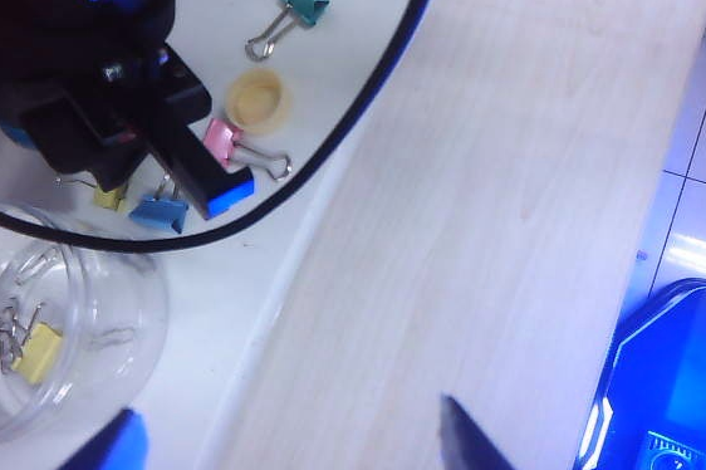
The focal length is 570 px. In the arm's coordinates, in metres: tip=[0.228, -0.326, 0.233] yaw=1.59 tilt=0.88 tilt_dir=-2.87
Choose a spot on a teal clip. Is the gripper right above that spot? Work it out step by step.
Teal clip: pixel (298, 6)
Where the gripper would land: (449, 401)
Error right in the picture ≈ -0.062 m
Error up in the picture ≈ 0.195 m
Picture right, in the arm's axes = (cos(yaw), sin(yaw)) = (cos(1.59), sin(1.59)) = (-0.019, 1.000)
Picture up, in the arm's axes = (-sin(yaw), cos(yaw)) = (-1.000, -0.019)
Move = error right × picture right + error up × picture up = -0.062 × (-0.019, 1.000) + 0.195 × (-1.000, -0.019) = (-0.194, -0.066) m
Goal = tip + move = (0.228, -0.326) + (-0.194, -0.066) = (0.034, -0.392) m
Distance to move = √((-0.194)² + (-0.066)²) = 0.205 m
Lined up (within 0.02 m)? 0.205 ≥ 0.02, so no
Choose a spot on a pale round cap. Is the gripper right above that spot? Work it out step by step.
Pale round cap: pixel (260, 101)
Where the gripper would land: (449, 401)
Error right in the picture ≈ -0.081 m
Error up in the picture ≈ 0.145 m
Picture right, in the arm's axes = (cos(yaw), sin(yaw)) = (cos(1.59), sin(1.59)) = (-0.019, 1.000)
Picture up, in the arm's axes = (-sin(yaw), cos(yaw)) = (-1.000, -0.019)
Move = error right × picture right + error up × picture up = -0.081 × (-0.019, 1.000) + 0.145 × (-1.000, -0.019) = (-0.143, -0.084) m
Goal = tip + move = (0.228, -0.326) + (-0.143, -0.084) = (0.085, -0.410) m
Distance to move = √((-0.143)² + (-0.084)²) = 0.166 m
Lined up (within 0.02 m)? 0.166 ≥ 0.02, so no
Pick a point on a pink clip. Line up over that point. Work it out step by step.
Pink clip: pixel (224, 142)
Where the gripper would land: (449, 401)
Error right in the picture ≈ -0.100 m
Error up in the picture ≈ 0.122 m
Picture right, in the arm's axes = (cos(yaw), sin(yaw)) = (cos(1.59), sin(1.59)) = (-0.019, 1.000)
Picture up, in the arm's axes = (-sin(yaw), cos(yaw)) = (-1.000, -0.019)
Move = error right × picture right + error up × picture up = -0.100 × (-0.019, 1.000) + 0.122 × (-1.000, -0.019) = (-0.120, -0.102) m
Goal = tip + move = (0.228, -0.326) + (-0.120, -0.102) = (0.108, -0.428) m
Distance to move = √((-0.120)² + (-0.102)²) = 0.157 m
Lined up already (within 0.02 m)? 0.157 ≥ 0.02, so no
